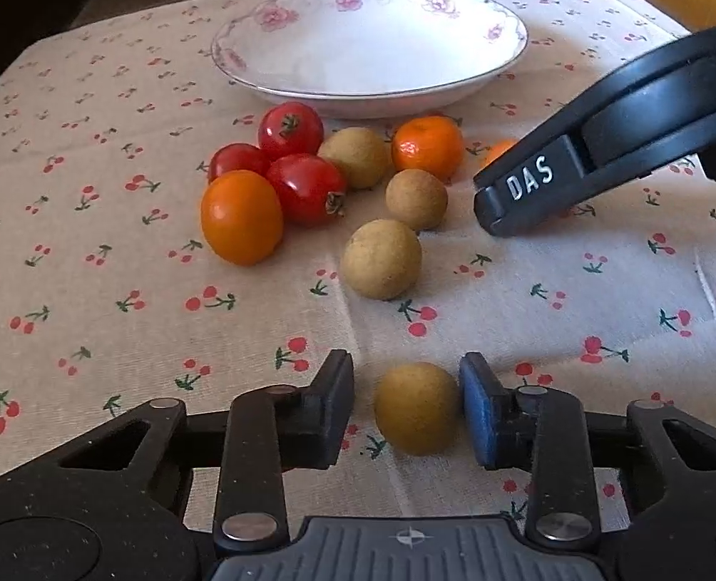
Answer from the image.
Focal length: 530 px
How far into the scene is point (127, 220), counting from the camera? 0.230 metres
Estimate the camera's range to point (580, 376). 0.169 metres
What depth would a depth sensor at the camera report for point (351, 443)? 0.161 metres
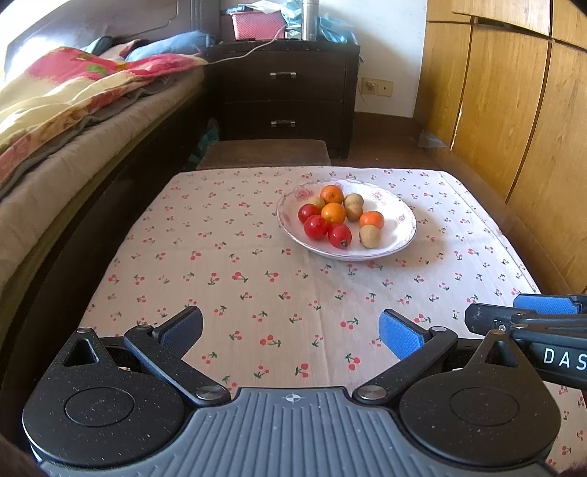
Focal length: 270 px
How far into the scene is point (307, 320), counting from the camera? 0.267 metres
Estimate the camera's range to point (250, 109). 0.943 metres
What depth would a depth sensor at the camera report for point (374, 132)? 1.373 metres
